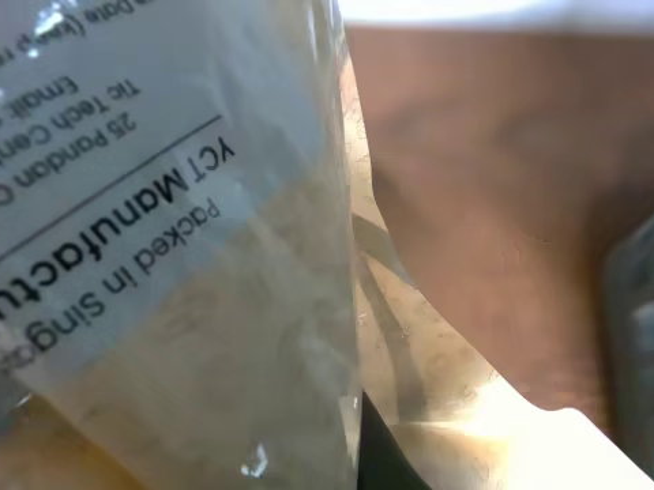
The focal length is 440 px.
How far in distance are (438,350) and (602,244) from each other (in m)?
0.150

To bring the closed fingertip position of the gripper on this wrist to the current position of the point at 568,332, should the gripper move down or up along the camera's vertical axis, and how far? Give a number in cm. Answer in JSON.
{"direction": "down", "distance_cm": 2.8}

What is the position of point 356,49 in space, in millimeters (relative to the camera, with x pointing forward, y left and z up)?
(345, -22, 152)

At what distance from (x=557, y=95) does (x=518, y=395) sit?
23.1 centimetres

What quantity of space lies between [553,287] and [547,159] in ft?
0.319

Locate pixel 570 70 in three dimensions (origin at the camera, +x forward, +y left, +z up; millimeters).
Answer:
(365, -193, 140)

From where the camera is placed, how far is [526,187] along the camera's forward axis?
340mm

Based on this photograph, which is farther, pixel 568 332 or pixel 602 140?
pixel 602 140

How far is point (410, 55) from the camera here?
0.350 meters

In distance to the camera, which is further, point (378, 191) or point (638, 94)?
point (638, 94)

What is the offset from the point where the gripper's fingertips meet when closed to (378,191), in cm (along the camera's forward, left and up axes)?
(23.0, -4.4, 7.3)

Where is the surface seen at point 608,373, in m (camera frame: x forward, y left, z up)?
(0.319, -0.194, -0.089)

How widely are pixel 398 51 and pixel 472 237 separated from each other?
0.156 m

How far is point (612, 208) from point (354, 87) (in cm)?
21.3

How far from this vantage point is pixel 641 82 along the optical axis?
371 mm

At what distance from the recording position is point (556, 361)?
1.039ft

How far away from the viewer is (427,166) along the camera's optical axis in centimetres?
33.3

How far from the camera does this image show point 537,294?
0.324 m

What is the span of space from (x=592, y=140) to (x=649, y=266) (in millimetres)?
114

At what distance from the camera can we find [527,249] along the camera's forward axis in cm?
33.0

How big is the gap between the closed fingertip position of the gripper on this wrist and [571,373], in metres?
0.288

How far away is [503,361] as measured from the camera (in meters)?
0.312

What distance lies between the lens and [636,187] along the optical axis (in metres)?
0.352

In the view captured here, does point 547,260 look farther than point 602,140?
No
